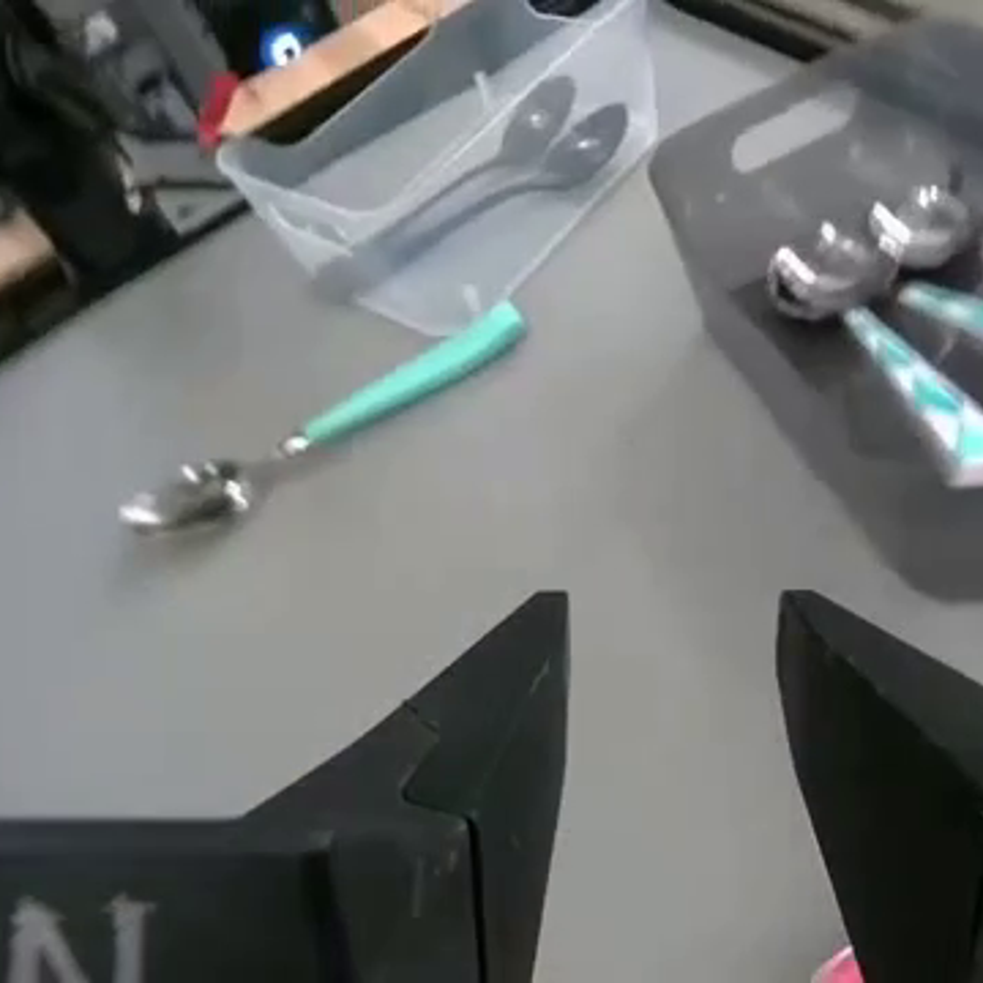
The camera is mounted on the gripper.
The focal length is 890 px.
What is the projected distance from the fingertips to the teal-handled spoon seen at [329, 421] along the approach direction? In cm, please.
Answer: Still 28.3 cm.
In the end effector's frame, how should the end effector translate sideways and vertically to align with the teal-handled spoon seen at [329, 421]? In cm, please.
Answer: Move 13.6 cm left and 5.7 cm down.
